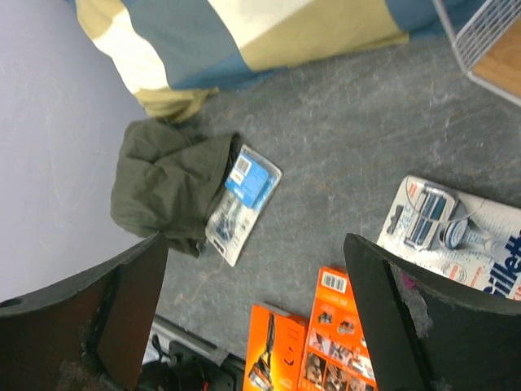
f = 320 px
<question>Say whether the arm needs to shift left or right to align with the box at (278, 331).
1) left
2) right</question>
<answer>2</answer>
<question>How far must I push the gripper forward so the fingertips line up with the Gillette blister pack at (254, 178)?
1) 0.059m
2) 0.170m
3) 0.101m
4) 0.288m</question>
<answer>4</answer>
<question>how far ahead along the gripper direction is the box at (278, 331)
1) 0.071m
2) 0.010m
3) 0.037m
4) 0.020m</question>
<answer>1</answer>
